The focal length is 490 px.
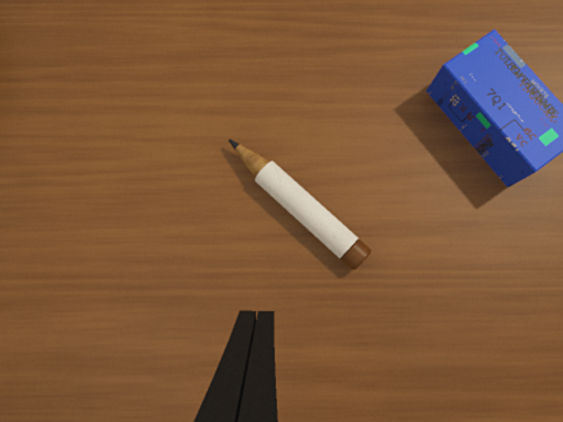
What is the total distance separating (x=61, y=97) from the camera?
0.29m

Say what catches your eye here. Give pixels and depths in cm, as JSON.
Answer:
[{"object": "marker", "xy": [305, 208], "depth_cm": 26.1}, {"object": "box", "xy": [500, 108], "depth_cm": 25.4}]

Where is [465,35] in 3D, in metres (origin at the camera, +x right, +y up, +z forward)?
(0.113, 0.108, 0.299)

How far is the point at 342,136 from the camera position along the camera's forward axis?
0.28 meters

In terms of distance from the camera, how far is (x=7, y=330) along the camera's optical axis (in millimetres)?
263

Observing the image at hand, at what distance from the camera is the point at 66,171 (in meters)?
0.28

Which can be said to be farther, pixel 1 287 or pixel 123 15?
pixel 123 15

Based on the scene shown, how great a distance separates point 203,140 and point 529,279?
7.86 inches

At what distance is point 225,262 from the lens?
27.0cm

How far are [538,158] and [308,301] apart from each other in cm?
14.0

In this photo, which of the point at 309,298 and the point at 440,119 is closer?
the point at 309,298

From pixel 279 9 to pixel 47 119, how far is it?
0.16 m

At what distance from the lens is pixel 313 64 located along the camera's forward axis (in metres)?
0.29

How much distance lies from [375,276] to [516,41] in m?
0.17

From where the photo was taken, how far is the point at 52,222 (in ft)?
0.90

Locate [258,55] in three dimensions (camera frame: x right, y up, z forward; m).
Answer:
(-0.014, 0.095, 0.296)

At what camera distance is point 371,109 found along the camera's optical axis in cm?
28.9
